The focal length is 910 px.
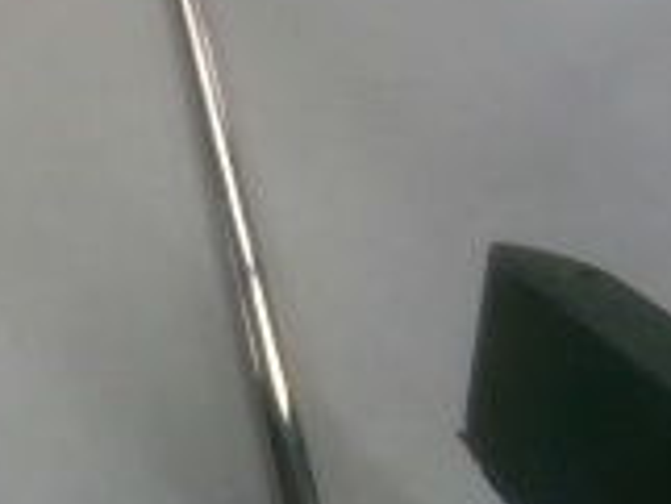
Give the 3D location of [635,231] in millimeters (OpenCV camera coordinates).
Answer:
(49, -4, 168)

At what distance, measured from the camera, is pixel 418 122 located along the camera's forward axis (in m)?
0.165

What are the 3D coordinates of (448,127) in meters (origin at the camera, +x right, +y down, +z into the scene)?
(0.018, -0.022, 0.166)

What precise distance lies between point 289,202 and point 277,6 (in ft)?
0.122

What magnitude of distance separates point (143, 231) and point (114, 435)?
3.4cm

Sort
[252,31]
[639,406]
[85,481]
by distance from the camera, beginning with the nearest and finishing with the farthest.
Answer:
[639,406] < [85,481] < [252,31]

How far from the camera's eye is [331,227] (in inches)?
6.20

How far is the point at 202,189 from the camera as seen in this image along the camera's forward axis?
0.507 ft

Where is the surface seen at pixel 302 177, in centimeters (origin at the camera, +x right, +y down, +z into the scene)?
(-0.6, -1.3, 15.9)

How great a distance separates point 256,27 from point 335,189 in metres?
0.033

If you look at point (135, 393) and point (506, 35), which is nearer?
point (135, 393)

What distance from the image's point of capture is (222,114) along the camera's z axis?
159mm

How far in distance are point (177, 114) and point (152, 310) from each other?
3.5 centimetres

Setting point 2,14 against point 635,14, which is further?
point 635,14

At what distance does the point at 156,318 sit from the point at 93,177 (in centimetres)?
2.7

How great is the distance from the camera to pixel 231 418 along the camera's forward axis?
146 mm

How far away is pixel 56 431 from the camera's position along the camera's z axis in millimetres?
140

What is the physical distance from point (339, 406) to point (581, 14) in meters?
0.084

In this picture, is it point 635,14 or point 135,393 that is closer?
point 135,393

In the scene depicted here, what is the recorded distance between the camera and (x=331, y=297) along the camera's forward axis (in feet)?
0.507

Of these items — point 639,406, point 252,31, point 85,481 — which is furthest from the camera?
point 252,31

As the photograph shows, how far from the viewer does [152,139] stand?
0.508ft

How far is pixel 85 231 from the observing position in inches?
5.85
